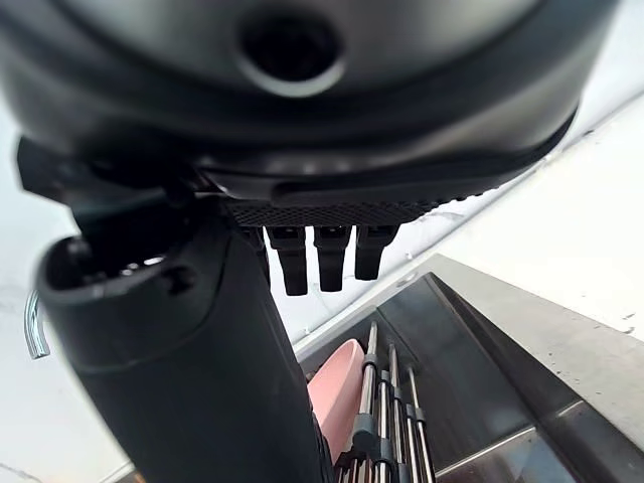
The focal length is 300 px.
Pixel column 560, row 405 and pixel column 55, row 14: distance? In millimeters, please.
My estimate is 213 mm.
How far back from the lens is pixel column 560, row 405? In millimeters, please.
147 mm from the camera.
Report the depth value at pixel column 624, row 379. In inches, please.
The depth is 5.5 in.
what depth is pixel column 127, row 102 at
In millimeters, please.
That's 46 mm.
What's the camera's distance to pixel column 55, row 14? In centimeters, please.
Pixel column 55, row 14 sits about 3.9 cm away.
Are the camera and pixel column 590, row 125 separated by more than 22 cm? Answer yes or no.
Yes
